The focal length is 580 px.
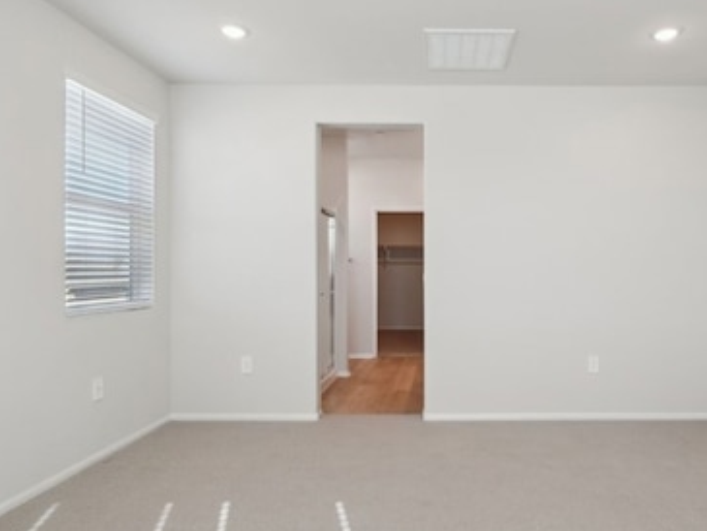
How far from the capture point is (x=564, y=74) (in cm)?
376

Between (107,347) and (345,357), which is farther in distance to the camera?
(345,357)

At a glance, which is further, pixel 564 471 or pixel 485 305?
pixel 485 305

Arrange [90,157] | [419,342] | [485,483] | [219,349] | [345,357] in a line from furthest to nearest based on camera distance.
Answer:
[419,342] → [345,357] → [219,349] → [90,157] → [485,483]

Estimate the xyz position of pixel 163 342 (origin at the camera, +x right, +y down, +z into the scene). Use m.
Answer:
(-1.29, 0.53, 4.39)

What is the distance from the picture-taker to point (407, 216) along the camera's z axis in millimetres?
10628

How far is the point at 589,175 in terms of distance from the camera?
4.02 m

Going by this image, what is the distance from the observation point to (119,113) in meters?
3.86

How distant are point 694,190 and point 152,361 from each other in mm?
4052

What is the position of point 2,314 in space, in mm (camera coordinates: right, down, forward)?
(-1534, 218, 2936)

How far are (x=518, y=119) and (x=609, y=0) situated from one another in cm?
146

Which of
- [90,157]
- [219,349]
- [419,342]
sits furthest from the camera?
[419,342]

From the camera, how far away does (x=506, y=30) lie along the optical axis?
3.09 m

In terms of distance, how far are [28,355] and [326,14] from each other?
7.30 feet

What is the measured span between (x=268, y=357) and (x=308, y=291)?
22.1 inches

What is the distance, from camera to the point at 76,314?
345 centimetres

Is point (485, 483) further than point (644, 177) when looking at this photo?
No

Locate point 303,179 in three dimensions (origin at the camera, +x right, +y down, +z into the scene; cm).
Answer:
(-34, -63, 433)

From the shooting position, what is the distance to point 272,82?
4.31 metres

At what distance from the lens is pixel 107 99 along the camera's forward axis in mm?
3717

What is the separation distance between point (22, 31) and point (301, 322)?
2.33m

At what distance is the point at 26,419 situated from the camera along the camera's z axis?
308 cm

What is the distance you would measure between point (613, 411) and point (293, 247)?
8.67 ft
